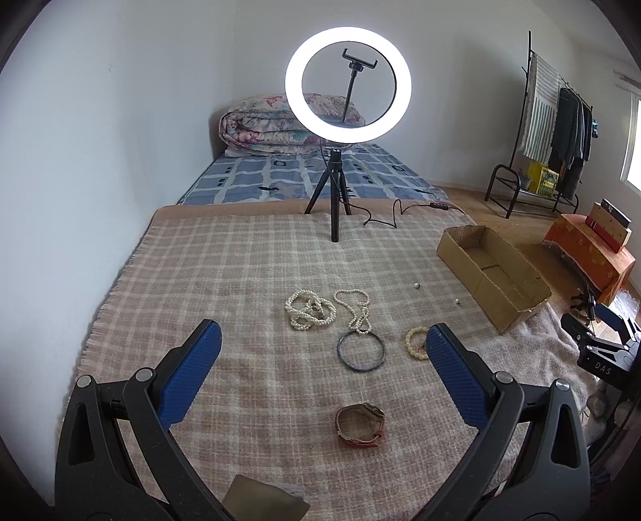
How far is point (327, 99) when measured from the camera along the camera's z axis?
1075 mm

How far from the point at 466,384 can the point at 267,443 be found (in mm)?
255

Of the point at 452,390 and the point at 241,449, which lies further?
the point at 241,449

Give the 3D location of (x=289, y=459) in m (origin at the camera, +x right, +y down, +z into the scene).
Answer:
(-0.036, 0.232, 0.203)

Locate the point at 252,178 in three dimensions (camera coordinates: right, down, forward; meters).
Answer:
(-0.268, -0.285, 0.899)

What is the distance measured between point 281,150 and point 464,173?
170.7 centimetres

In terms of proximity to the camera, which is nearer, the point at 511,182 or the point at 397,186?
the point at 397,186

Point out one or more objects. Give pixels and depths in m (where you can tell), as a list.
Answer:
- tripod (335, 200): 0.552 m
- bunched pearl strand (309, 309)
- pearl necklace (355, 307)
- dark bangle (361, 352)
- cream bead bracelet (417, 342)
- brown strap watch (359, 424): 0.245 m

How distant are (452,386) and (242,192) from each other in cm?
81.0

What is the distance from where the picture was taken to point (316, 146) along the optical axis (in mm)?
1218

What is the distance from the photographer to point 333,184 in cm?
54.2

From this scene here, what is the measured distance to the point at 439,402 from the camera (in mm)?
261

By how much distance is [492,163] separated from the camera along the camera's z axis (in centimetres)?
186.3

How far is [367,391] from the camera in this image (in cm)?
28.2

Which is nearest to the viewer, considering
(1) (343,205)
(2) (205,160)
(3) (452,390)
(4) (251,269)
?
(3) (452,390)

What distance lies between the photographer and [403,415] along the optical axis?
0.250 metres

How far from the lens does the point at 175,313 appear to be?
13.73 inches

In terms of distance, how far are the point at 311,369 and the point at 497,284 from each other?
17.22 inches
